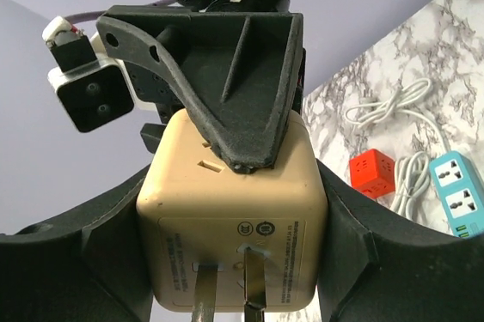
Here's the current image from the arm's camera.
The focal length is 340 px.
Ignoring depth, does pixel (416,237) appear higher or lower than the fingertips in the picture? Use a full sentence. In the picture, pixel (416,237) appears lower than the fingertips.
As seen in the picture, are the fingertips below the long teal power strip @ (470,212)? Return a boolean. False.
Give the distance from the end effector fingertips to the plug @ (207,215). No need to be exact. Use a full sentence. The plug @ (207,215) is located 6 cm from the end effector's fingertips.
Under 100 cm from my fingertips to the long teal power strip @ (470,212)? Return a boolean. true
